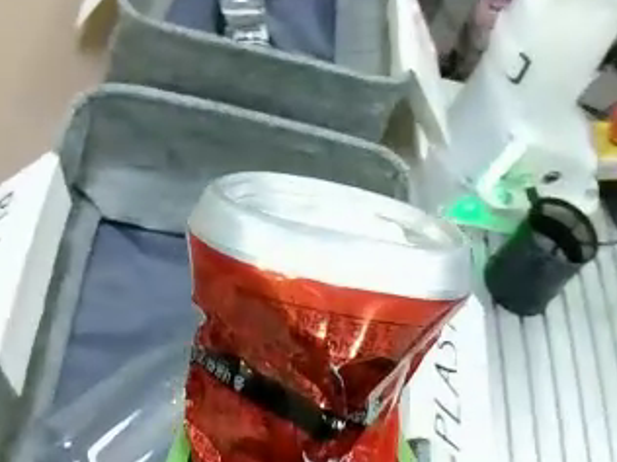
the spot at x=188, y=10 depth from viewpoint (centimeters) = 64
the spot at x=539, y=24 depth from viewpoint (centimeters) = 65
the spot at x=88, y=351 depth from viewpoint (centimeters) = 41
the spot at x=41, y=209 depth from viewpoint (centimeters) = 35
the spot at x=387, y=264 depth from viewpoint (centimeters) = 11
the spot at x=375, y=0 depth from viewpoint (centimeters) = 68
